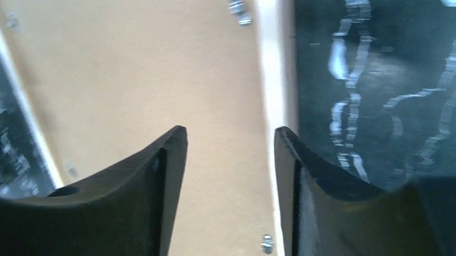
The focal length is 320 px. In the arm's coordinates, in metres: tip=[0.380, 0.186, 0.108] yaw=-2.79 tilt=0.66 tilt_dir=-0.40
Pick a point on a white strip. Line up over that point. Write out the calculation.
White strip: pixel (45, 151)
Where the gripper would land: (298, 70)
Error right in the image ≈ -0.341 m
Error up in the image ≈ -0.176 m
Image right, in the arm's axes = (cos(yaw), sin(yaw)) = (cos(-2.79), sin(-2.79)) = (-0.939, -0.344)
Image up, in the arm's axes = (-sin(yaw), cos(yaw)) = (0.344, -0.939)
Move = error right × image right + error up × image up = -0.341 × (-0.939, -0.344) + (-0.176) × (0.344, -0.939) = (0.260, 0.283) m
Goal = tip + move = (0.380, 0.186) + (0.260, 0.283) = (0.640, 0.469) m
Distance to move = √(0.260² + 0.283²) = 0.384 m
Already lined up (within 0.02 m)? 0.384 ≥ 0.02, so no
